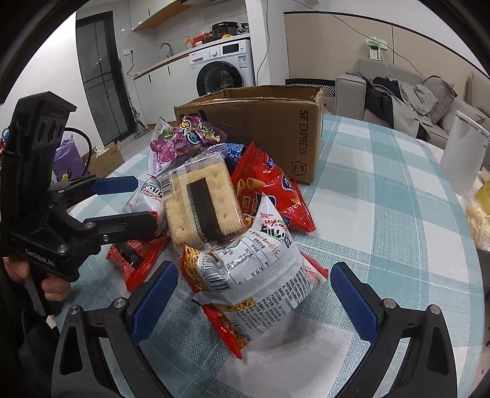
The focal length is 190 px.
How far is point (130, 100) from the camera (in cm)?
216.1
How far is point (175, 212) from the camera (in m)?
0.174
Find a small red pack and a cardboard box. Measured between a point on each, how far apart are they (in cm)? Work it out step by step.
Small red pack: pixel (256, 176), depth ≈ 19.1 cm
Cardboard box: pixel (281, 118), depth ≈ 20.9 cm
Difference in the image plane ≈ 8.5 cm
Depth difference = 20.9 - 19.1 = 1.8 cm
Straight-line distance = sqrt(difference in the image plane^2 + depth difference^2) = sqrt(8.5^2 + 1.8^2) = 8.7 cm
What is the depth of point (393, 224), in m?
0.198
